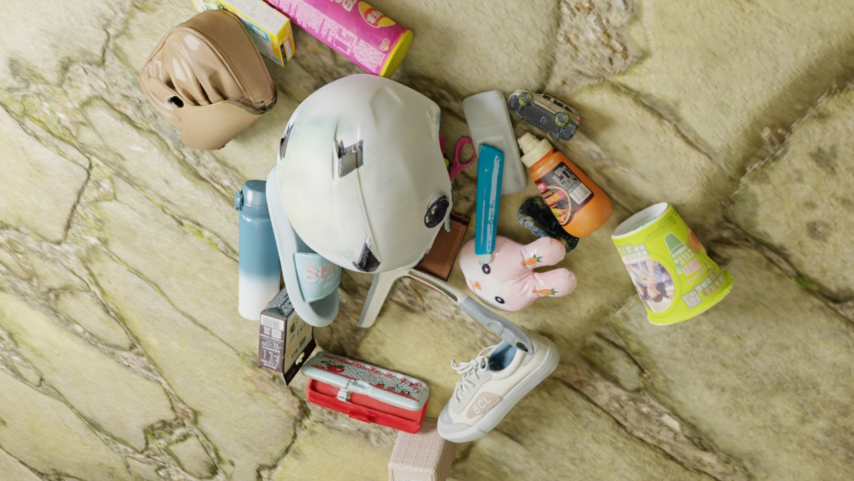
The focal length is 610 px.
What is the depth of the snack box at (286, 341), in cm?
94.6
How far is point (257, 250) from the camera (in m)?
0.892
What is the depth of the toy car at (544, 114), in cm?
74.6
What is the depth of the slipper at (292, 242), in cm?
87.7
